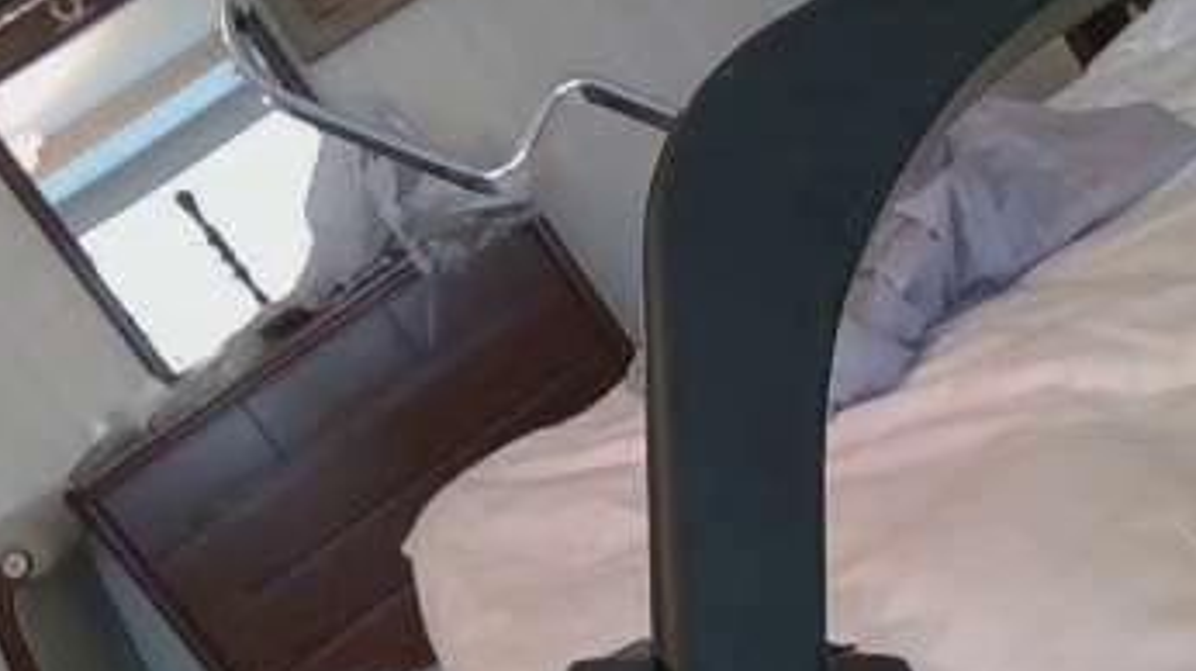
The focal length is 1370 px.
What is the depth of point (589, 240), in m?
3.495
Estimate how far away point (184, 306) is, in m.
3.222
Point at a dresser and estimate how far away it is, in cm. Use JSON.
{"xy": [354, 447], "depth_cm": 289.6}
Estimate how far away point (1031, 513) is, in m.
0.621
